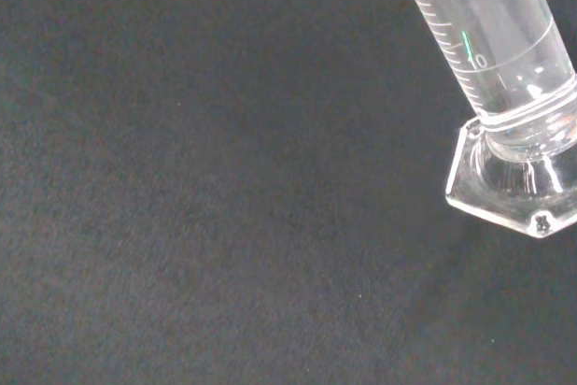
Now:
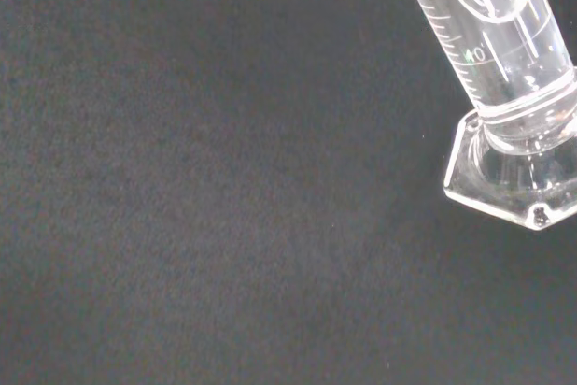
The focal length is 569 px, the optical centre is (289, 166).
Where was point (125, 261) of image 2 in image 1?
[121, 329]
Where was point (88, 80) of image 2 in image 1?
[89, 126]
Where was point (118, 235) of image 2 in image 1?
[114, 299]
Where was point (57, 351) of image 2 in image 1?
out of view
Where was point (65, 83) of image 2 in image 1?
[66, 128]
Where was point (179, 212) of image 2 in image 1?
[183, 274]
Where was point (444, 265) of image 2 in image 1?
[503, 353]
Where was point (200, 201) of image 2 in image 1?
[206, 261]
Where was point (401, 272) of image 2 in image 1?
[447, 359]
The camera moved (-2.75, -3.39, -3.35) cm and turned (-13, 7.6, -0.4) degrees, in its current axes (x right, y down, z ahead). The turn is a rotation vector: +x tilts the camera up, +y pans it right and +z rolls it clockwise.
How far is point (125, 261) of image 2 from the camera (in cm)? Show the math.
Match in image 1: (121, 329)
Lens distortion: small
With the camera's turn undone = (121, 329) rotated by (13, -7.6, 0.4) degrees = (42, 199)
Shift in x = 42 - 125 = -83 px
Pixels from centre = 42 - 289 = -247 px
Depth = (focal length · move right - pixels from centre · move ahead) / shift = (569 · (-2.75) - (-247) · (-3.35)) / (-83) = (-1564.75 - 827.45) / (-83) = -2392.2 / (-83) = 28.8 cm
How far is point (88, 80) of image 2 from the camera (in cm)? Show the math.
Match in image 1: (89, 126)
Lens distortion: small
With the camera's turn undone = (89, 126) rotated by (13, -7.6, 0.4) degrees = (-12, -17)
Shift in x = -12 - 88 = -100 px
Pixels from centre = -12 - 289 = -301 px
Depth = (focal length · move right - pixels from centre · move ahead) / shift = (569 · (-2.75) - (-301) · (-3.35)) / (-100) = (-1564.75 - 1008.35) / (-100) = -2573.1 / (-100) = 25.7 cm
